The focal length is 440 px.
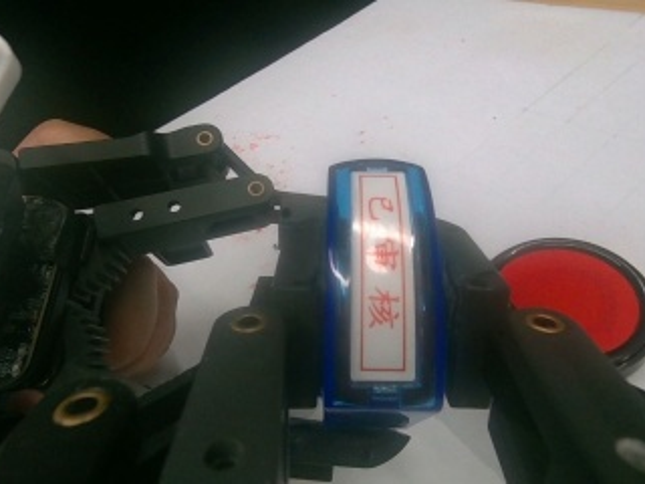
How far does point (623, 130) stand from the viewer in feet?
0.827

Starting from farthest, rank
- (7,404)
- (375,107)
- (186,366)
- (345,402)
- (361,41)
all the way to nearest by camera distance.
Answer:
(361,41) → (375,107) → (186,366) → (7,404) → (345,402)

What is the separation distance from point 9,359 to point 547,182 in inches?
9.79

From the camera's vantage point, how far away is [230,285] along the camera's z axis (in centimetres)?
25.5

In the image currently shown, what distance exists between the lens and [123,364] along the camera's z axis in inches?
5.73

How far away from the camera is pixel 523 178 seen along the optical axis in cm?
24.8

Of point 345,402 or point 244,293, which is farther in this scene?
point 244,293

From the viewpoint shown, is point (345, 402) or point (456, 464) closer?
point (345, 402)

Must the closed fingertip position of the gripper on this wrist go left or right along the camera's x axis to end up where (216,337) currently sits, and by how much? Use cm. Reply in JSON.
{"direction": "left", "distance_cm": 2.9}

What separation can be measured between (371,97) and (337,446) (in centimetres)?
30.5

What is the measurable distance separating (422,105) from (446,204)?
11.2 centimetres

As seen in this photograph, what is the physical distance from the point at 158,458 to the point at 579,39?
39.9 centimetres

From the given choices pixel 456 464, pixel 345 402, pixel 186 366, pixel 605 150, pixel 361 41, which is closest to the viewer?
pixel 345 402

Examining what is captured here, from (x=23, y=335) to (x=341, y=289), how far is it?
0.077 m

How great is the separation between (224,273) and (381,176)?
0.185 meters

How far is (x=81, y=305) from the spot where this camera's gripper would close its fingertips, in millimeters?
78

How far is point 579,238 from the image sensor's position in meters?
0.209

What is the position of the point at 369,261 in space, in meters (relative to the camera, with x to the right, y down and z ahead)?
(0.009, 0.004, 0.085)

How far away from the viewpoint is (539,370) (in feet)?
0.196

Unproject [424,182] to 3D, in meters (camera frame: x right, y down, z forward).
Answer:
(0.022, -0.013, 0.096)

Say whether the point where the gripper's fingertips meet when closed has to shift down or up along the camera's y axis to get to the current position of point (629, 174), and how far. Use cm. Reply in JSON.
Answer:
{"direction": "up", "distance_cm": 4.3}

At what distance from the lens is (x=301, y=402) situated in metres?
0.081

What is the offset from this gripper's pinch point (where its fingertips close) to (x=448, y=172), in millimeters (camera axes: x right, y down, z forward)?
(66, -50, 157)

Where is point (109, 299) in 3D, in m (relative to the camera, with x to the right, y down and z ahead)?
(-0.067, 0.018, 0.141)

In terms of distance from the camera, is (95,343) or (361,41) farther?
(361,41)

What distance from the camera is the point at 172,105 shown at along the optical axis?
1.739 ft

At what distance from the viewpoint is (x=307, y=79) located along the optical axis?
0.411 metres
